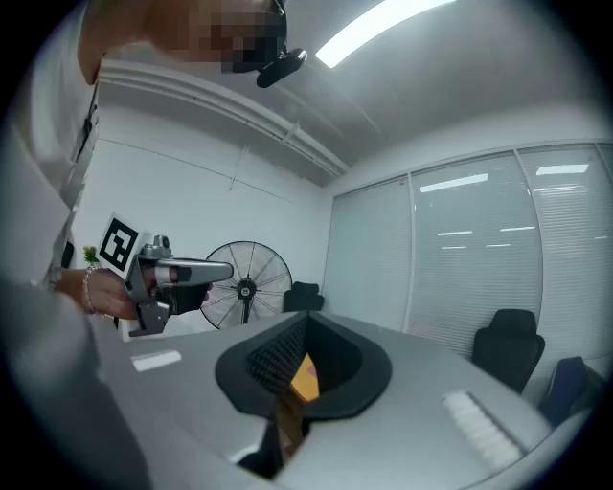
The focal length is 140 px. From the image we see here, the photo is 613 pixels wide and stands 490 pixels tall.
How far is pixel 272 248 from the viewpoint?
1.832 metres

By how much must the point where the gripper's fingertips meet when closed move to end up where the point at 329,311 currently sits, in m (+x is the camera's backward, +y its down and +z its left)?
(-1.647, 0.824, -0.280)

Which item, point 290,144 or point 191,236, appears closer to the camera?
point 191,236

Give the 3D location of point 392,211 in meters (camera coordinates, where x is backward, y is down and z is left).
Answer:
(-1.384, -0.342, -0.877)

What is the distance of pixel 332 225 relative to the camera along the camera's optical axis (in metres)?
2.028

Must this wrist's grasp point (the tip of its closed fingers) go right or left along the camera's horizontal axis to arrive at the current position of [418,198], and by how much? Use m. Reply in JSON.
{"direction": "right", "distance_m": 1.065}

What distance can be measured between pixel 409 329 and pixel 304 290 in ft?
4.330

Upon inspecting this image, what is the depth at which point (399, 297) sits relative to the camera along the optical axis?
3.813 feet

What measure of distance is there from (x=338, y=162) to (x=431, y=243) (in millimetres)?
1537

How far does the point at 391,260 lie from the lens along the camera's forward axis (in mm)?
1305

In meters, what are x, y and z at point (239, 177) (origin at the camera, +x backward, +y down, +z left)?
(-1.620, -0.824, 0.858)

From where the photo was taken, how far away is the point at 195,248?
4.340ft

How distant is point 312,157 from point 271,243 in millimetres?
1282

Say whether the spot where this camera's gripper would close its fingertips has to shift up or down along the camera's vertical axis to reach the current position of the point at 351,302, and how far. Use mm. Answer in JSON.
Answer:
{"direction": "down", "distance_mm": 626}

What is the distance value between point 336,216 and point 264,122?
4.963 feet

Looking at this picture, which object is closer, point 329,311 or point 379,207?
point 379,207

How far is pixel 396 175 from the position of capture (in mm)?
1365

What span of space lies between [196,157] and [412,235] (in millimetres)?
2477

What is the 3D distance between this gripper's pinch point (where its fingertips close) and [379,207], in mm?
1676

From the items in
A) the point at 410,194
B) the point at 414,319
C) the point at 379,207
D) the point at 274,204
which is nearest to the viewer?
the point at 414,319

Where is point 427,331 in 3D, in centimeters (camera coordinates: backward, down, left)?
(-89.3, 73.6, -99.0)

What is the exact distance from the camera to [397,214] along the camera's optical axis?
132.8 cm

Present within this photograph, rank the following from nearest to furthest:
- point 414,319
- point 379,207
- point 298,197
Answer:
point 414,319
point 379,207
point 298,197

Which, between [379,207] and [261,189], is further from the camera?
[261,189]

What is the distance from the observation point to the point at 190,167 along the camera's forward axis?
50.35 inches

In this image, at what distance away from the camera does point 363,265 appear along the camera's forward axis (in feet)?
5.042

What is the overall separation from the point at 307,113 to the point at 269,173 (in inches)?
45.18
